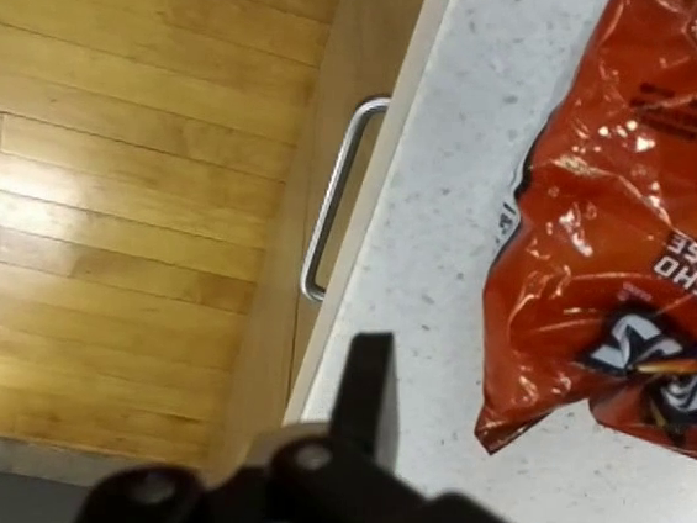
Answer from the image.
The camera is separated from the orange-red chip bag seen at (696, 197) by 0.17 meters.
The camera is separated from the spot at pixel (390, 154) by 0.23 meters.
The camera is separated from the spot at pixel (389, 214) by 0.24 meters.
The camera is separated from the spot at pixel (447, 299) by 0.26 meters.
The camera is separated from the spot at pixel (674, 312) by 0.18 meters.
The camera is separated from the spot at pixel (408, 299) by 0.26 meters.
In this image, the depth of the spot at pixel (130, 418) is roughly 1.42 meters.
